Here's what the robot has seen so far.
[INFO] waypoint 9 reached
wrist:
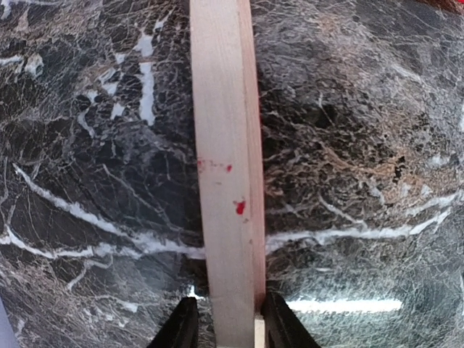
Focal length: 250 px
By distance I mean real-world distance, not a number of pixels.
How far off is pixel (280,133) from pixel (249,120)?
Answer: 19 mm.
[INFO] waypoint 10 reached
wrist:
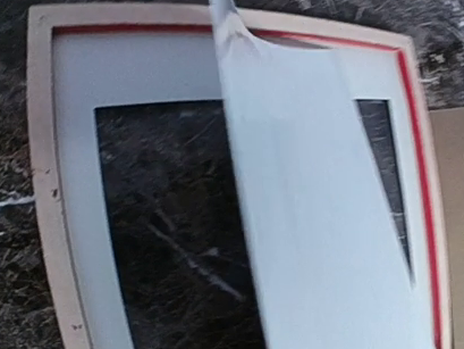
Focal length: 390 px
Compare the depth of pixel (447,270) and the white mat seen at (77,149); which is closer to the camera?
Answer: The white mat seen at (77,149).
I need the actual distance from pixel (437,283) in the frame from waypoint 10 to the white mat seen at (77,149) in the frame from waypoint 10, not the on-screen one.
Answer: 332 mm.
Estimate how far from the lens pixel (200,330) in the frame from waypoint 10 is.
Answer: 245 mm.
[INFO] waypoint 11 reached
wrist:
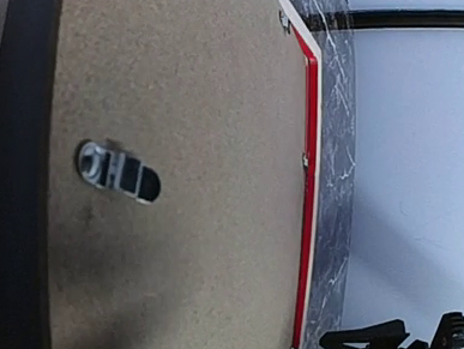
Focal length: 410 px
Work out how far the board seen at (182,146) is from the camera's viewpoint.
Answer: 149 mm.
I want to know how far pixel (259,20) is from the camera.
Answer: 240 mm.
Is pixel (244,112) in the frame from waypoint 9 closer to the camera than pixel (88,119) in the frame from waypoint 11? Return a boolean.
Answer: True
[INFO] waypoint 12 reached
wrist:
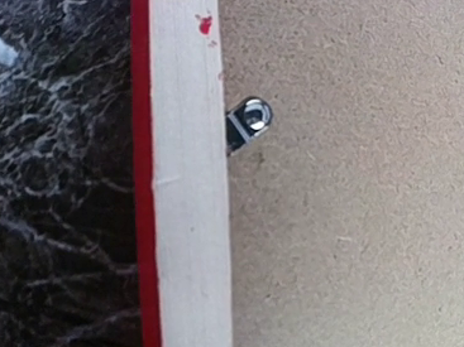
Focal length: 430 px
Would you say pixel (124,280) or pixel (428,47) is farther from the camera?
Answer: Pixel (428,47).
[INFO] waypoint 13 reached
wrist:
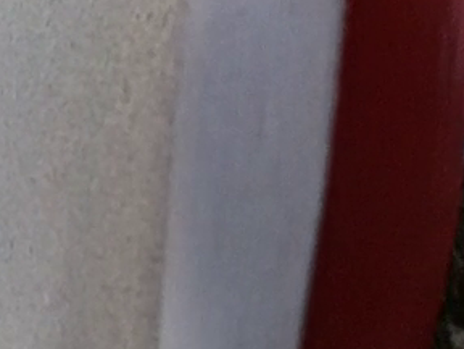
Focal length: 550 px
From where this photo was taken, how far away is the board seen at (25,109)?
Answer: 113 mm.
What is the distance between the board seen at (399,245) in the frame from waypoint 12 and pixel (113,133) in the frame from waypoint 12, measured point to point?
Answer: 87 mm.
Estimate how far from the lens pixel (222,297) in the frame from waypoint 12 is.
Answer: 86 mm.
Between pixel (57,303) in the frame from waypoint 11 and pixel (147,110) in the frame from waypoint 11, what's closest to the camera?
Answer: Pixel (57,303) in the frame from waypoint 11.
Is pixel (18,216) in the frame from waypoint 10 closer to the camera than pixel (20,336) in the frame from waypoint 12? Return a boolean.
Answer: False
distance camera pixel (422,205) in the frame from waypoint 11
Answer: 778 mm.
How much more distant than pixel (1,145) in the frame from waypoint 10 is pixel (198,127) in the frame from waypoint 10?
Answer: 55 mm.
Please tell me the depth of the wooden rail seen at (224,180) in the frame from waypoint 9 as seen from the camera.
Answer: 74 mm.
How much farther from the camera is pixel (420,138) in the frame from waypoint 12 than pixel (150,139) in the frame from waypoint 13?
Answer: 46 mm.
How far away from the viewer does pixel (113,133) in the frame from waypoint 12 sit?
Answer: 99 mm.
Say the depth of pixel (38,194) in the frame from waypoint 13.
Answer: 109 mm.
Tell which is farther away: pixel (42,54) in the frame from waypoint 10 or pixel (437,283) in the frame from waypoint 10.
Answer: Pixel (437,283) in the frame from waypoint 10.
